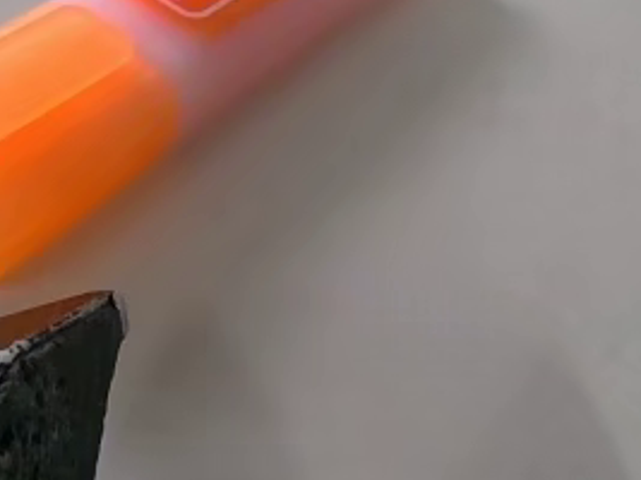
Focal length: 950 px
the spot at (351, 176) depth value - 13.8 cm.
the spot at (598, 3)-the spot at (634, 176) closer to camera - The spot at (634, 176).
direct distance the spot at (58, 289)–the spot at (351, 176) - 4.5 cm.
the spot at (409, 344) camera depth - 12.1 cm.
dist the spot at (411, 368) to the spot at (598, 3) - 9.4 cm.
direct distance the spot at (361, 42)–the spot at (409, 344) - 6.0 cm.
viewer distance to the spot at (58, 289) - 11.8 cm.
